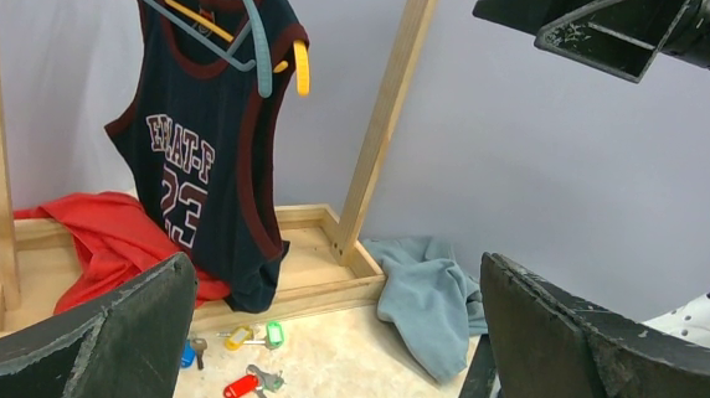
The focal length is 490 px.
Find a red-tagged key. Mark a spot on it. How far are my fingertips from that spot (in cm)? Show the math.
Where the fingertips would meet: pixel (338, 265), depth ~ 14.9 cm
Red-tagged key: pixel (247, 384), depth ~ 63.1 cm
Ahead = object depth - fingertip depth = 63.1 - 14.9 = 48.2 cm
Right of the fingertips ~ -11.5 cm
Down from the fingertips ~ 21.9 cm
Straight-line distance = sqrt(ahead**2 + right**2 + down**2) = sqrt(48.2**2 + (-11.5)**2 + 21.9**2) = 54.2 cm
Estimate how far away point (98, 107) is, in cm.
79.7
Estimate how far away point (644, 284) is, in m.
0.796
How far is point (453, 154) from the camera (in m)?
0.870
